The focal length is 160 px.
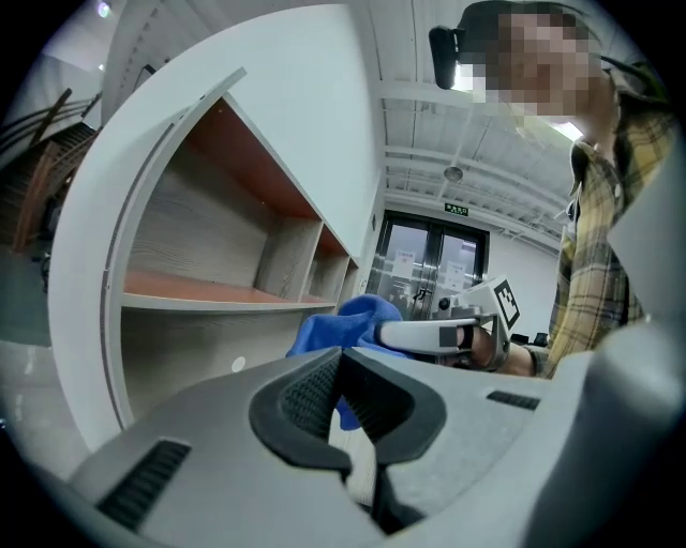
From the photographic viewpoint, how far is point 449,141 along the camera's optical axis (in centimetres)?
129.7

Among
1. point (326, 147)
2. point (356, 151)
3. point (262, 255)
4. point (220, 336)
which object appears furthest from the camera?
point (356, 151)

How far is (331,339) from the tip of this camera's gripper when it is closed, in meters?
0.04

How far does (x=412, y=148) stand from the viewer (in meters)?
1.48

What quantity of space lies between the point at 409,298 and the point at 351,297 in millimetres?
1922

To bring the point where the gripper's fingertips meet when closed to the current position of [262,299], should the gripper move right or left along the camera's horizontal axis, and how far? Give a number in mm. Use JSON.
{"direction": "left", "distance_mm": 155}

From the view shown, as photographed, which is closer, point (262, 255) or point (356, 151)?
point (262, 255)

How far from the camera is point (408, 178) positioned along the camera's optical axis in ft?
6.73

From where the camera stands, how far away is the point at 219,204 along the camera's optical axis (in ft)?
0.81

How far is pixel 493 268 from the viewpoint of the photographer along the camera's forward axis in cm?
217.1

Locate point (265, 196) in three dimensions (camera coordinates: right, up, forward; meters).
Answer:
(-0.168, 0.166, 0.313)

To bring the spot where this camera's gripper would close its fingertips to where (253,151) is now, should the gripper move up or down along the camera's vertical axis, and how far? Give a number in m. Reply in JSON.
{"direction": "up", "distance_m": 0.225}

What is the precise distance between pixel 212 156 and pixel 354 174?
0.87 m

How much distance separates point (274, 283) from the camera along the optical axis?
37.5 cm

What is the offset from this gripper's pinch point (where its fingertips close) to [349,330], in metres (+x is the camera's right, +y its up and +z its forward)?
(-0.001, 0.000, 0.035)

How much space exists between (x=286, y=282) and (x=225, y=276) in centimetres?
13.6

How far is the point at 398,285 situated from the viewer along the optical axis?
8.425 feet

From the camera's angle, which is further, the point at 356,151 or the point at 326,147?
the point at 356,151

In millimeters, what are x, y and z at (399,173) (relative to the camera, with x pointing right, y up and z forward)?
(821, 1447, 2077)

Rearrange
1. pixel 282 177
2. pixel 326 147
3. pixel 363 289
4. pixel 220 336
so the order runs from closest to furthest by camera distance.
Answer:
1. pixel 282 177
2. pixel 220 336
3. pixel 326 147
4. pixel 363 289

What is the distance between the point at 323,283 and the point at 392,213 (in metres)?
2.56

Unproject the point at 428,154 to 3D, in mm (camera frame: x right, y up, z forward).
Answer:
(944, 1313, 1435)

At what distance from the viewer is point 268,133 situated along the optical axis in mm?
291

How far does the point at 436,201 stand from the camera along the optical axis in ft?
6.98

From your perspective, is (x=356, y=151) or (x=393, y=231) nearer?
(x=356, y=151)

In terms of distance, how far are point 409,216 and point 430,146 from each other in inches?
53.02

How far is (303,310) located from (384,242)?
2336mm
